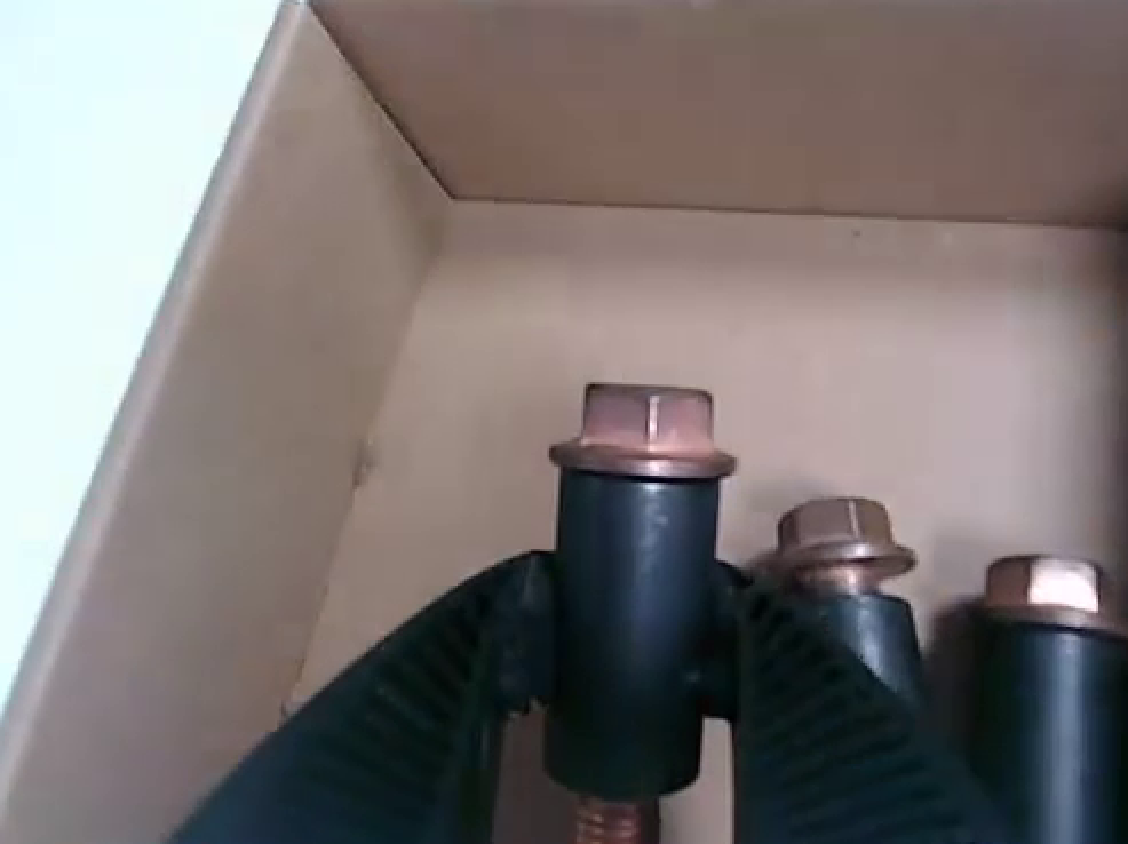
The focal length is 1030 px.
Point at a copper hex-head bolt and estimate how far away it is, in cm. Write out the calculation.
Location: (836, 540)
Endpoints: (778, 536), (911, 552)
Span in the image = √((911 − 778)² + (552 − 536)²) = 134 px
True span ≈ 1.9 cm
Distance = focal length × true span / span in the image = 1030 × 1.9 / 134 = 14.6 cm
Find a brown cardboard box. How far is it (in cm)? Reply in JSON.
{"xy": [1003, 257], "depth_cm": 17.4}
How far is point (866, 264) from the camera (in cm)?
17.9
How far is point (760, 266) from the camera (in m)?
0.183
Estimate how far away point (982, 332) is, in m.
0.169
